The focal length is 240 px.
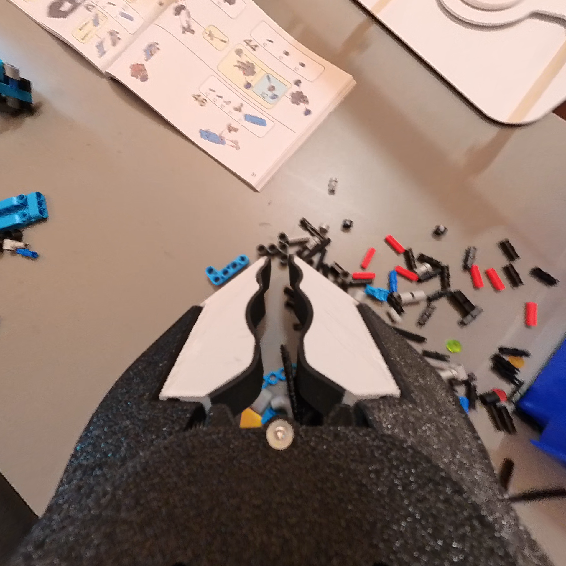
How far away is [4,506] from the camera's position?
15.6 cm

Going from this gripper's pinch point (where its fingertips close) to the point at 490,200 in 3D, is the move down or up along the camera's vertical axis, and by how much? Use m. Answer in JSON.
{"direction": "up", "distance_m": 0.046}

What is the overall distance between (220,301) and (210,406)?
4.3 cm

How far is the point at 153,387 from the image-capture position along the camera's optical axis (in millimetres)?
65

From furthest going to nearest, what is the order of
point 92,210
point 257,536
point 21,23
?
point 21,23
point 92,210
point 257,536

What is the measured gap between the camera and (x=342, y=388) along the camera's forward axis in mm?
65

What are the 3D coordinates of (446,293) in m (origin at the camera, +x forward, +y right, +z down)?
(0.164, 0.113, 0.007)

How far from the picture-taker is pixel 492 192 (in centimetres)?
17.7

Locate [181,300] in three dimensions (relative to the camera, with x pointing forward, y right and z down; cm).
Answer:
(18.0, -7.7, 1.3)

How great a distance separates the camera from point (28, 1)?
0.232 meters

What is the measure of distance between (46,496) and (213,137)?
289mm

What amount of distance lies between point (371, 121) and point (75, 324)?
283mm

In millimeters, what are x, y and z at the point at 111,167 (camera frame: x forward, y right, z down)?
(201, -145, -98)

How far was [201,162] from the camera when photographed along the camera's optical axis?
0.197 meters

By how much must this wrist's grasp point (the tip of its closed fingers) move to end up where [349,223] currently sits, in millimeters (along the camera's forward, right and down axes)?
(22, 49, -28)

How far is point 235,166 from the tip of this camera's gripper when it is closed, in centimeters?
9.6

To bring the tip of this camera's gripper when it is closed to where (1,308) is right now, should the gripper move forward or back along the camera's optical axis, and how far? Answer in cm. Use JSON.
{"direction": "forward", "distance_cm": 3.5}

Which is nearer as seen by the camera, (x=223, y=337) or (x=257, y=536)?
(x=257, y=536)

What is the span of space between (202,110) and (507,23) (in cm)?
25.5

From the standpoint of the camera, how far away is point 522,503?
5.70 inches

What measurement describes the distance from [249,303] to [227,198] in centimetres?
12.6

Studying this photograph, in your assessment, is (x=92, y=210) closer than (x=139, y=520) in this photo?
No

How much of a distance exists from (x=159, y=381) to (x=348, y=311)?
2.62 inches

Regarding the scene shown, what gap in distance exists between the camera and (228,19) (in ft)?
0.660

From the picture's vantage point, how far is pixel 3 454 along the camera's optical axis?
169 mm

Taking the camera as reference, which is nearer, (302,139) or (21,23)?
(302,139)

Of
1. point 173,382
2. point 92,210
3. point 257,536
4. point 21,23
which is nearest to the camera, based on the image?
point 257,536
